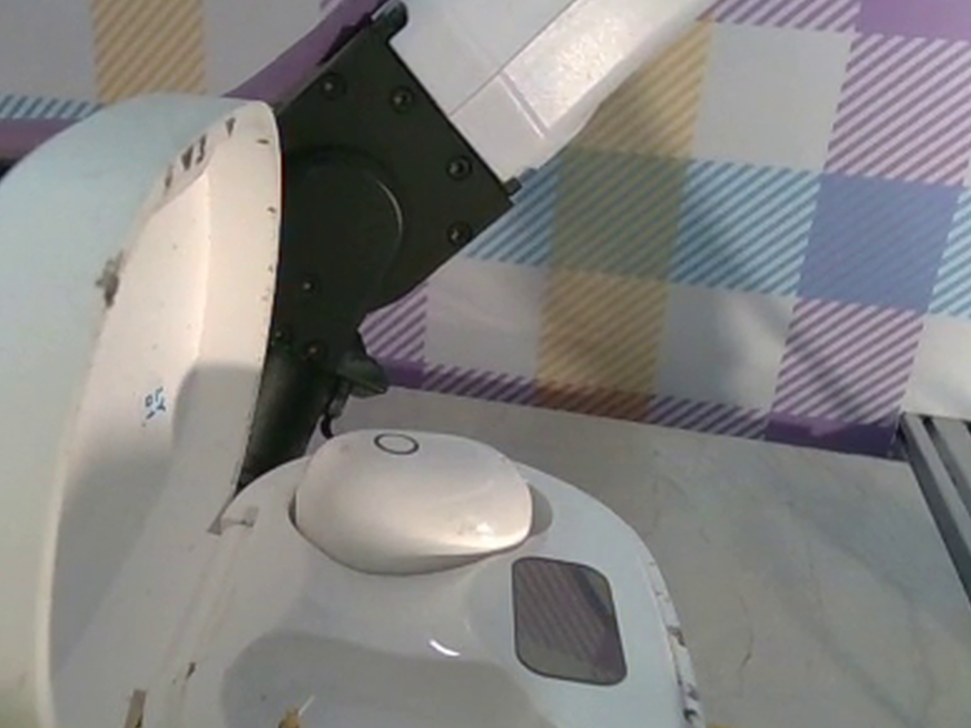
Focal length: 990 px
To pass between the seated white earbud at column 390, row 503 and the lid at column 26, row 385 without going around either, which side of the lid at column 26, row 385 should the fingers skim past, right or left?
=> right
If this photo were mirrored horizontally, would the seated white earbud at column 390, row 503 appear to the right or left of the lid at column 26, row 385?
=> left
